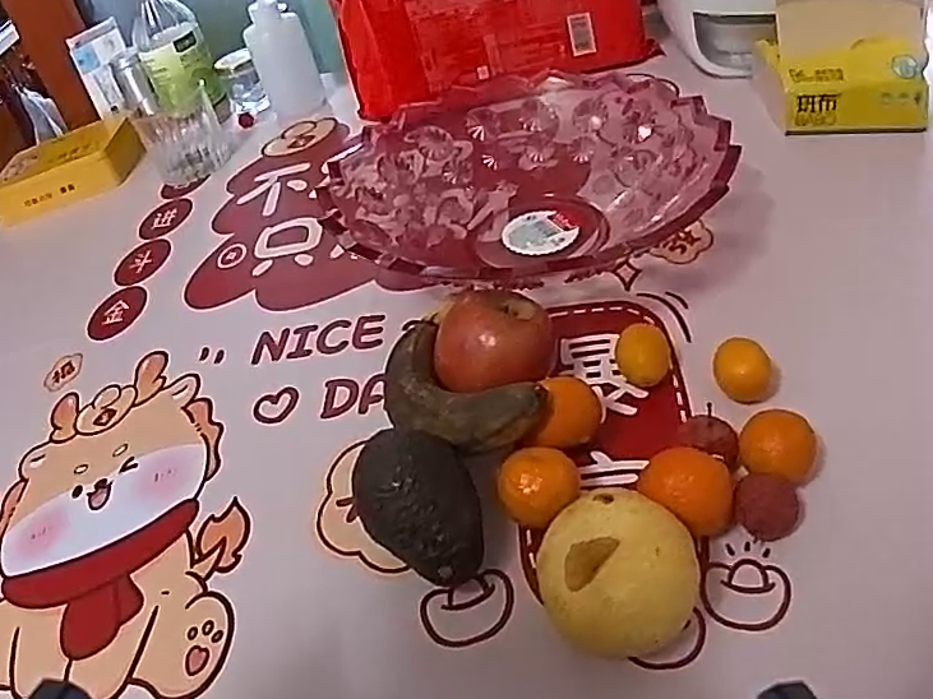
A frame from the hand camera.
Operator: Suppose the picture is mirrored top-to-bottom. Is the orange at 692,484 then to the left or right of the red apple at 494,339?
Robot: right
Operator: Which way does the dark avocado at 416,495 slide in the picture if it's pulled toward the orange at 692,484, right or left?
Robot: right
